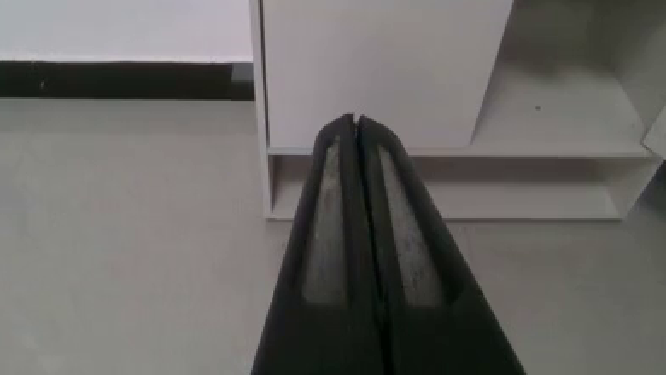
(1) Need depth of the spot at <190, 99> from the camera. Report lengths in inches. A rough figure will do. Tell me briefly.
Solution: Relative to the camera, the spot at <190, 99> sits at a depth of 36 inches.
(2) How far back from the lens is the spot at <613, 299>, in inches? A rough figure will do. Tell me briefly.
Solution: The spot at <613, 299> appears at a camera distance of 29 inches.
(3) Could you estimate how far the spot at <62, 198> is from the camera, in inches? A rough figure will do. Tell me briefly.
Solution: The spot at <62, 198> has a depth from the camera of 31 inches.
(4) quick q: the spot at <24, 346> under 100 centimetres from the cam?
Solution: yep
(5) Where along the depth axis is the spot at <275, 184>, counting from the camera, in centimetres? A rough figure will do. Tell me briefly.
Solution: The spot at <275, 184> sits 74 centimetres from the camera.
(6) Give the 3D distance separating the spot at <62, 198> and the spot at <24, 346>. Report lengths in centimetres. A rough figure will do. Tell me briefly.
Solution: A string stretched from the spot at <62, 198> to the spot at <24, 346> would measure 22 centimetres.
